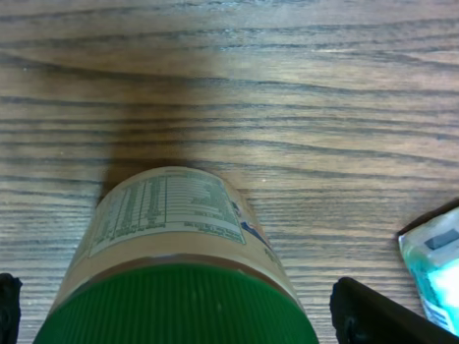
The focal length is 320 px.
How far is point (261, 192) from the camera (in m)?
0.128
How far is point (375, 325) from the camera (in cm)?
7.5
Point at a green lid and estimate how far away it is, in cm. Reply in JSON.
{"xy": [170, 308], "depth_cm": 5.9}
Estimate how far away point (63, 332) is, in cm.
6.1
